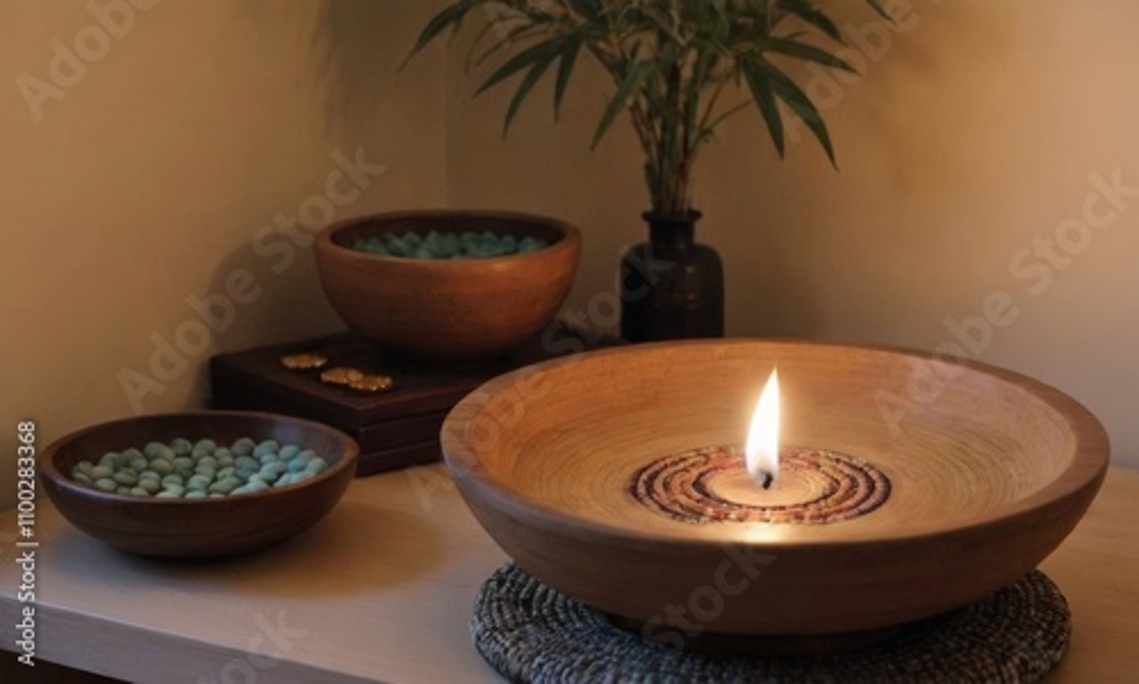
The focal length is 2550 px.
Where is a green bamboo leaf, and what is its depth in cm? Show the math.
Pixel: (798, 106)
Opposite edges: (764, 62), (832, 163)
Apparent span = √((832 − 764)² + (163 − 62)²) = 122 px
True span ≈ 8.1 cm
Distance from the camera = focal length × true span / apparent span = 2550 × 8.1 / 122 = 169.3 cm
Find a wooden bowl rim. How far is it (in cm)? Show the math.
Pixel: (1010, 516)
Opposite edges: (445, 461), (1105, 457)
Apparent span = √((1105 − 445)² + (461 − 457)²) = 660 px
True span ≈ 35.9 cm
Distance from the camera = focal length × true span / apparent span = 2550 × 35.9 / 660 = 138.7 cm
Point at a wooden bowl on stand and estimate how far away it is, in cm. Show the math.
Pixel: (830, 509)
Opposite edges: (456, 477), (1099, 486)
Apparent span = √((1099 − 456)² + (486 − 477)²) = 643 px
True span ≈ 37.3 cm
Distance from the camera = focal length × true span / apparent span = 2550 × 37.3 / 643 = 147.9 cm
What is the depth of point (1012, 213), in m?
1.76
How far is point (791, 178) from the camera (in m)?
1.84
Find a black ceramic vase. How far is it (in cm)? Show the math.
Pixel: (673, 283)
Opposite edges: (670, 338), (673, 217)
Apparent span = √((673 − 670)² + (338 − 217)²) = 121 px
True span ≈ 8.4 cm
Distance from the camera = focal length × true span / apparent span = 2550 × 8.4 / 121 = 177.0 cm
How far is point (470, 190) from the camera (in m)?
2.00
